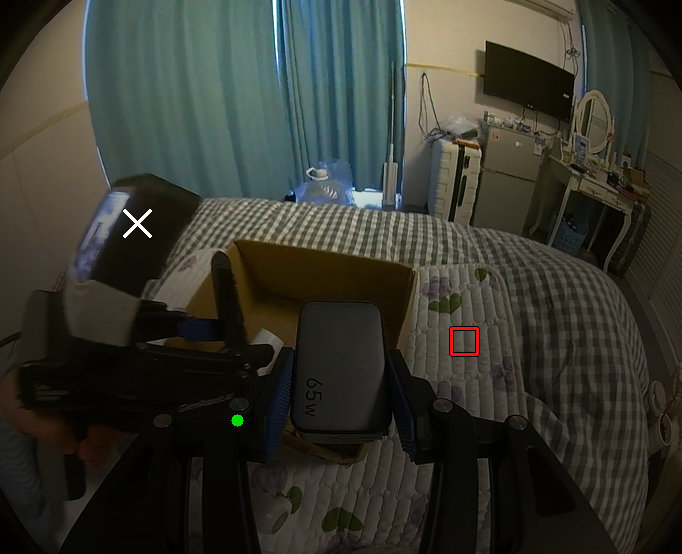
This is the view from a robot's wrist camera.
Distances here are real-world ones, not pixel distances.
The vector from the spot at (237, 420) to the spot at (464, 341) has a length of 267 mm.
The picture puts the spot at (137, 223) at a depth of 72 mm.
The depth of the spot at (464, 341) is 269 mm.
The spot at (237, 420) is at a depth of 63 mm.
